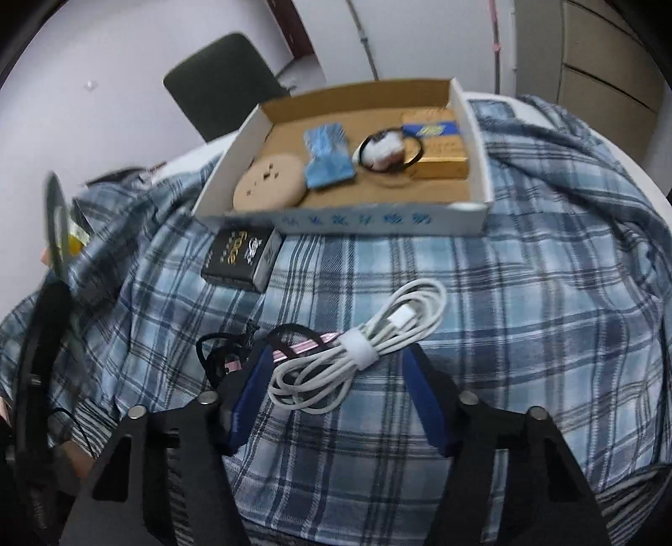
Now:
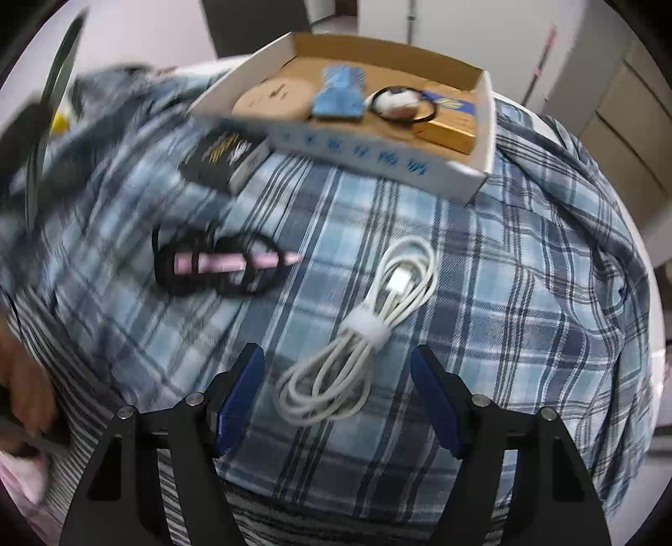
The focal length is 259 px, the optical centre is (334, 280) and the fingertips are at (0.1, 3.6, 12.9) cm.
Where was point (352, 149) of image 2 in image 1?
[357, 219]
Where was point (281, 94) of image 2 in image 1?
[273, 174]
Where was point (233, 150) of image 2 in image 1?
[247, 249]
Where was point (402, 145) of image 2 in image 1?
[401, 202]
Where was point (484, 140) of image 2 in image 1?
[476, 161]
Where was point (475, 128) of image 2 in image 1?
[463, 148]
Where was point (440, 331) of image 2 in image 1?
[483, 369]
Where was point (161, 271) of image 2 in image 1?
[214, 375]
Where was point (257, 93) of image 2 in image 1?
[251, 179]
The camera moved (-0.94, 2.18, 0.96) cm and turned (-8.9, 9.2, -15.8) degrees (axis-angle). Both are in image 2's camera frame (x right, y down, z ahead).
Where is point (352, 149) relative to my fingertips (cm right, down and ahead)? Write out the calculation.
Same point in image 1: (357, 219)
Lens distortion: too large to triangulate
Depth ≈ 15.6 cm
Right of the camera ≈ 1.2 cm
Down from the camera ≈ -8.7 cm
From the fingertips = (right, down, depth) - fingertips = (1.2, -8.7, 15.6) - (0.1, 3.6, 12.9) = (1.1, -12.3, 2.7) cm
Between the fingers? no
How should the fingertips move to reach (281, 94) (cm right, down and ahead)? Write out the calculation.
Same point in image 1: (273, 174)
Lens distortion: too large to triangulate
Depth ≈ 19.2 cm
Right of the camera ≈ -5.0 cm
Down from the camera ≈ -17.4 cm
From the fingertips = (right, down, depth) - fingertips = (-5.0, -17.4, 19.2) - (0.1, 3.6, 12.9) = (-5.1, -21.0, 6.3) cm
Between the fingers? no
